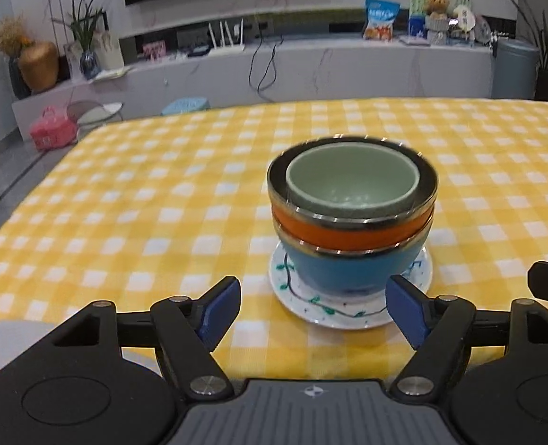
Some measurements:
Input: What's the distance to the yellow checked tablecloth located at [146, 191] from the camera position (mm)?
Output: 458 mm
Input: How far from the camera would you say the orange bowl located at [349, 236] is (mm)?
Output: 215 mm
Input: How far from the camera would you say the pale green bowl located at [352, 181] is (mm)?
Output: 264 mm
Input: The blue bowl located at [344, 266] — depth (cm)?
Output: 23.1 cm
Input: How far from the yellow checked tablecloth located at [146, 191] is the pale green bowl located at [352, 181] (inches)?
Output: 11.9 in
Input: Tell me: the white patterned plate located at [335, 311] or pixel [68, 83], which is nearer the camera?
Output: the white patterned plate located at [335, 311]
